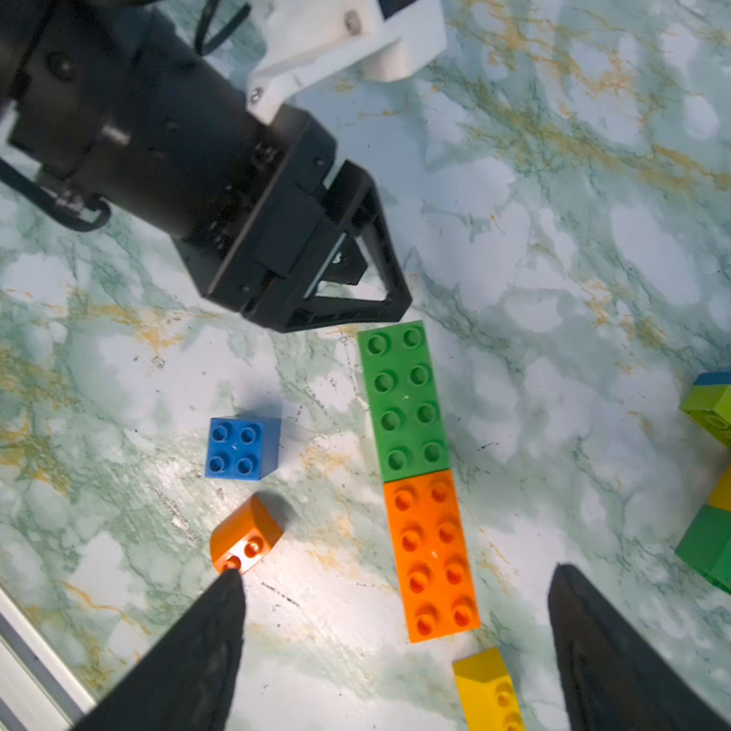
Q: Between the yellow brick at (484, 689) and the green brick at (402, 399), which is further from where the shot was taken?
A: yellow brick
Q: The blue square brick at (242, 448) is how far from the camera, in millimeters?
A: 238
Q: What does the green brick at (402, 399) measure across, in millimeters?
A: 32
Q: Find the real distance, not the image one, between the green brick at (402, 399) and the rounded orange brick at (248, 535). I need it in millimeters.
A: 132
